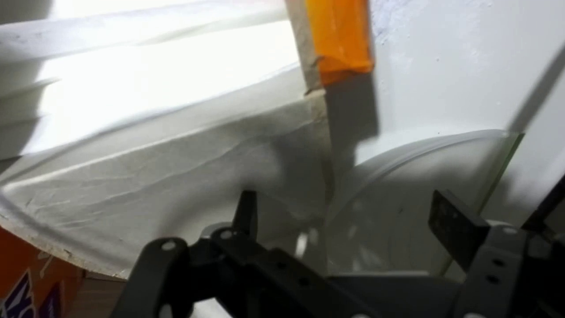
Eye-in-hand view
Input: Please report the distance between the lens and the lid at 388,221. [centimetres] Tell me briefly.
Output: The lid at 388,221 sits 32.2 centimetres from the camera.
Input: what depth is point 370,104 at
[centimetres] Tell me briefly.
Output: Along the camera's viewing axis, point 370,104 is 25.5 centimetres out.
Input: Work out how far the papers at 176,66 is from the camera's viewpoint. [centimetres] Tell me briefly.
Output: The camera sees the papers at 176,66 at a depth of 20.8 centimetres.
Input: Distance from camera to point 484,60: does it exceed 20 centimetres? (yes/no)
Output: Yes.
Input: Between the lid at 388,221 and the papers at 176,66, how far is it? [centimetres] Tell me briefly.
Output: As the crow flies, the papers at 176,66 to the lid at 388,221 is 23.9 centimetres.
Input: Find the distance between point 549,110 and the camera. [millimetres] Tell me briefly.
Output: The camera is separated from point 549,110 by 274 millimetres.
